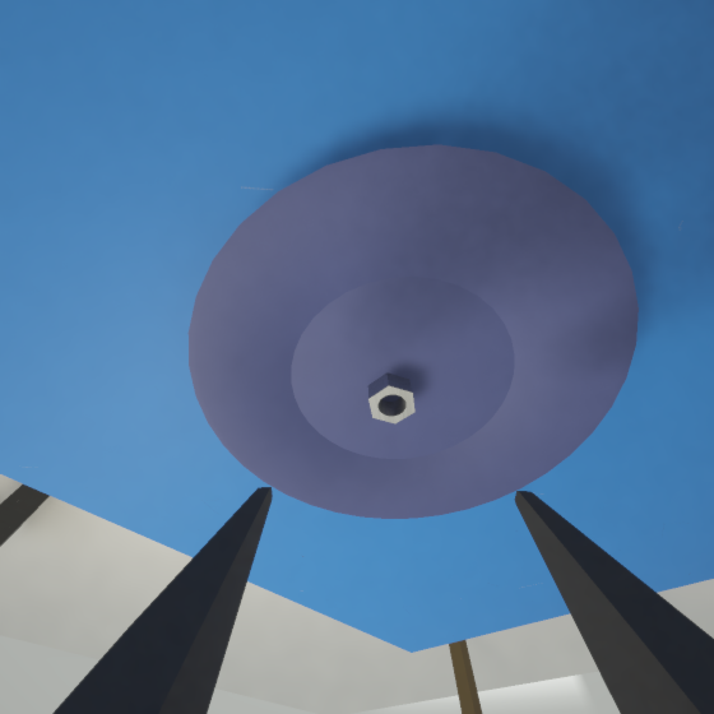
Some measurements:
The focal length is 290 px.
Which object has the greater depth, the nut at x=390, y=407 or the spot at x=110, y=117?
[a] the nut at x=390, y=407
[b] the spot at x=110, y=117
a

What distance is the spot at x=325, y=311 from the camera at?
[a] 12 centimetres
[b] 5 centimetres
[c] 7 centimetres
a

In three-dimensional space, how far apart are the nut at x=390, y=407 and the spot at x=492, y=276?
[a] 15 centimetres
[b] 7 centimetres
b

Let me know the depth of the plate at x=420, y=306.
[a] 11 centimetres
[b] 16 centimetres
a

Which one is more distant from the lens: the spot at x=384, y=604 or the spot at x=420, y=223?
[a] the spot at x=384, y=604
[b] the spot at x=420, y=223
a

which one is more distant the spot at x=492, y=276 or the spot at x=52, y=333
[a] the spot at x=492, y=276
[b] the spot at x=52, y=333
b

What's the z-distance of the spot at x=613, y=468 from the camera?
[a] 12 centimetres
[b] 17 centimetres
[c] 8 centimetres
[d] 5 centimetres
b

